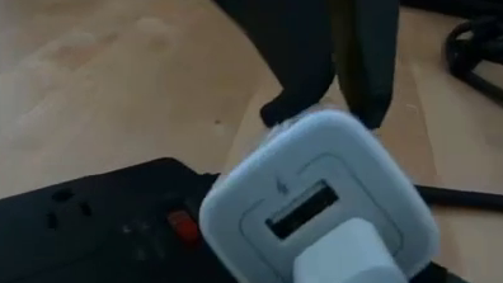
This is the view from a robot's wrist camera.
### Which direction along each gripper axis, and how far, to get the fingertips on the charger block seen at (375, 185)? Measure in centimetres. Format: JSON Positive means left and up and forward.
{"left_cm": -1.2, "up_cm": 2.4, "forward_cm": -2.3}

### Where in the image do you see a plug, and how far from the camera (in centimetres)? Format: JSON
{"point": [351, 277], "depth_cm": 7.1}

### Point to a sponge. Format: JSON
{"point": null}

